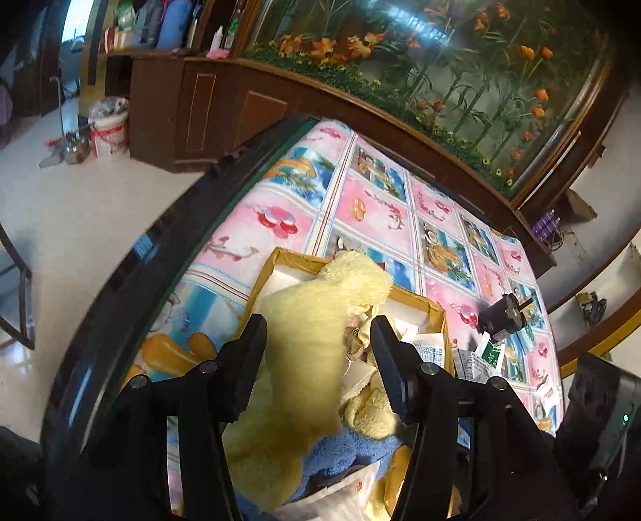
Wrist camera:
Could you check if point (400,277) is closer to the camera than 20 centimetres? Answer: no
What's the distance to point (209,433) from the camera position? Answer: 5 centimetres
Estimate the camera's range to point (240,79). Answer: 95 centimetres
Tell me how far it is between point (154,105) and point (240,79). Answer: 51 centimetres
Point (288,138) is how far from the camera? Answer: 39 centimetres
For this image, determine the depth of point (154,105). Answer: 92 centimetres
